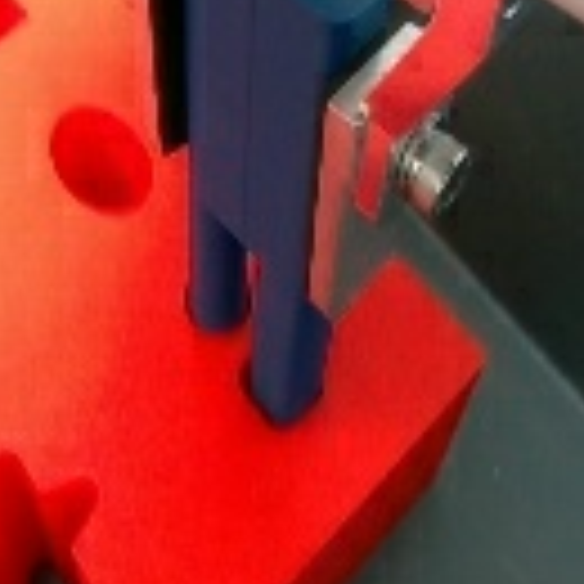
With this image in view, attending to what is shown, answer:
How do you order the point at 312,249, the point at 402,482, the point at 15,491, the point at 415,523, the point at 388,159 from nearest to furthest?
the point at 388,159 → the point at 312,249 → the point at 15,491 → the point at 402,482 → the point at 415,523

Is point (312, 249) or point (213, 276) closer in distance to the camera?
point (312, 249)

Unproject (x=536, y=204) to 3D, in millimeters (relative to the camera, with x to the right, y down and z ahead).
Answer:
(82, -22, 244)

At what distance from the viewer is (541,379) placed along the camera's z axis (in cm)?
24.8

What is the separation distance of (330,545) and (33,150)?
0.123 metres

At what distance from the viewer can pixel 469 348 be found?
19.0 cm

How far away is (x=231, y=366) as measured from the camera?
179 millimetres

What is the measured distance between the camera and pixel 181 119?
159mm

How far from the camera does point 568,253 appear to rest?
240 millimetres

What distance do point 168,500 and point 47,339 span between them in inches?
1.85

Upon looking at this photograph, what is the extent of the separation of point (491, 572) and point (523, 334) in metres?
0.070

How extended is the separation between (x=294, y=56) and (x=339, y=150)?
15 mm

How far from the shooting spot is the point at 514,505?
0.225 m

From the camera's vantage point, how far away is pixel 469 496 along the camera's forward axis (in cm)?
22.4

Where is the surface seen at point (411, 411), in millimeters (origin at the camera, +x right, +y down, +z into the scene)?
(30, 23, 179)

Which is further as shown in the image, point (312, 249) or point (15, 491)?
point (15, 491)

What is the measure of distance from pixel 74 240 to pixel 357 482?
92 mm

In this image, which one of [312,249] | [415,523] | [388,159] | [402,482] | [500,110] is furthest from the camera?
[500,110]

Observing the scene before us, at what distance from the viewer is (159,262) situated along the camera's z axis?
0.192 metres

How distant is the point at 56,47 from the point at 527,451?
7.28 inches

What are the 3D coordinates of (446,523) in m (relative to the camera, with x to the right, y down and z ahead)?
(0.047, 0.054, 0.219)

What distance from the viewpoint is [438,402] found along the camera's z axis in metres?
0.181

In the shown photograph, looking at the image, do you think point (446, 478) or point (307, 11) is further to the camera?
point (446, 478)
